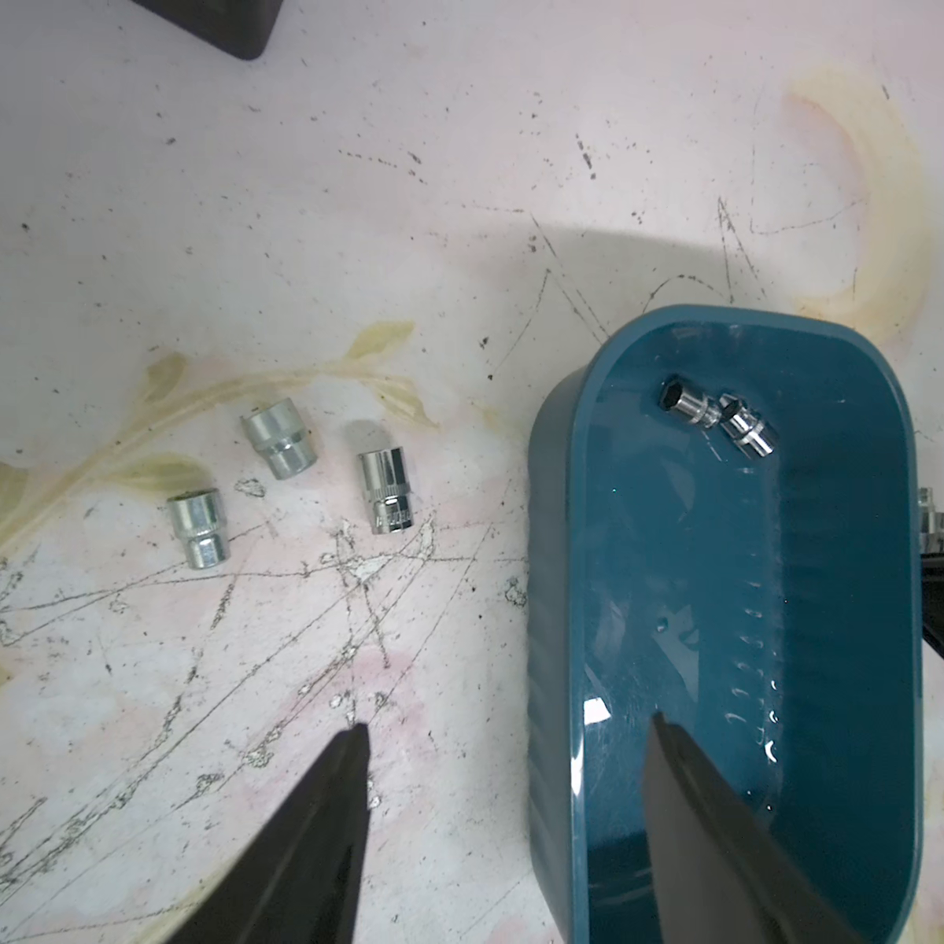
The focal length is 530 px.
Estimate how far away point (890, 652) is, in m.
0.227
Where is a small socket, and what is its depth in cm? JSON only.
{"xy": [197, 516], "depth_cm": 17.3}
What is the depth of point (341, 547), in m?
0.203
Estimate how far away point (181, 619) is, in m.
0.183
